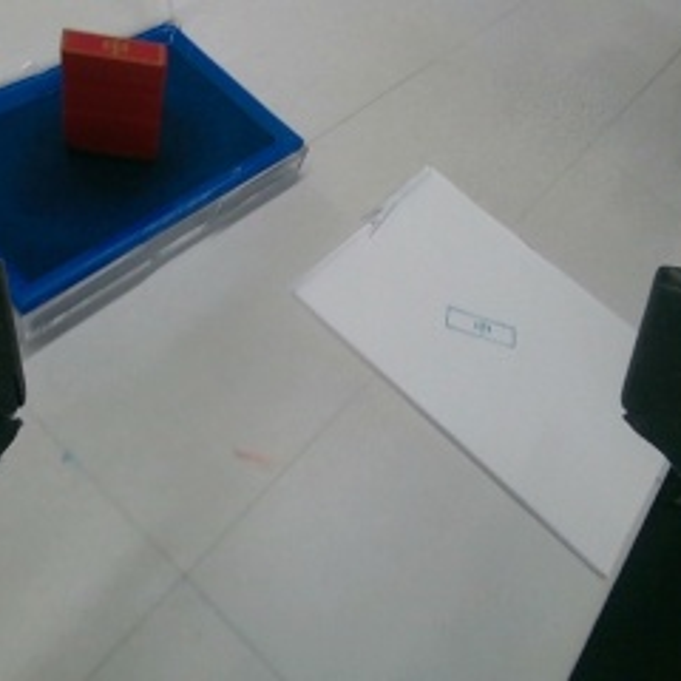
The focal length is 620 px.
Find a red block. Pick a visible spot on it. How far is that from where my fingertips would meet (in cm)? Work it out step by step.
Where the fingertips would meet: pixel (308, 314), depth ≈ 10.8 cm
Red block: pixel (114, 95), depth ≈ 20.4 cm
Forward = object depth - fingertip depth = 20.4 - 10.8 = 9.6 cm
Right of the fingertips ≈ -6.0 cm
Down from the fingertips ≈ -7.7 cm
Straight-line distance = √(forward² + right² + down²) = √(9.6² + (-6.0)² + (-7.7)²) = 13.7 cm
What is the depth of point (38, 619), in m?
0.162
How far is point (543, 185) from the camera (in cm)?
30.5
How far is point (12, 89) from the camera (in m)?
0.225
